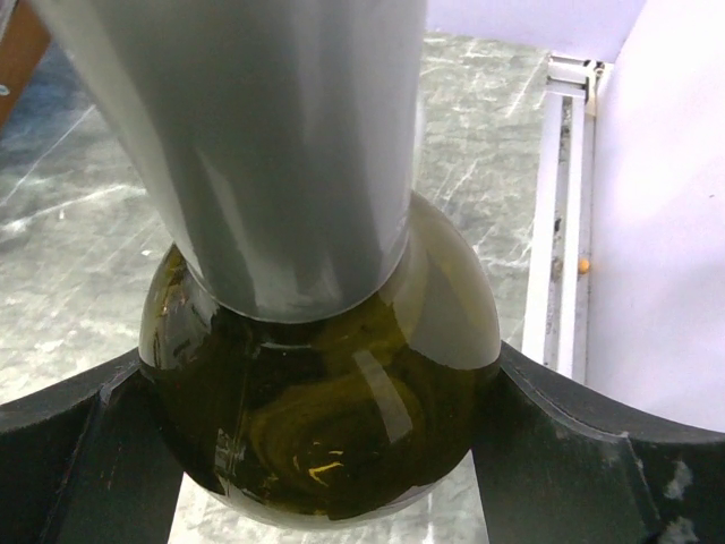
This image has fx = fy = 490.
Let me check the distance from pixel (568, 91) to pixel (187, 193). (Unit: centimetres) 45.1 centimetres.
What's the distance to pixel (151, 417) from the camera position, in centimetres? 10.4 centimetres.
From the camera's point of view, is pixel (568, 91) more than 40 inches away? No.
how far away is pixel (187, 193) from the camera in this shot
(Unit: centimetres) 6.1 centimetres.
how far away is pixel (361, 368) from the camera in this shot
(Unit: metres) 0.088 metres.
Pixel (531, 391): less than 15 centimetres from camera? Yes.
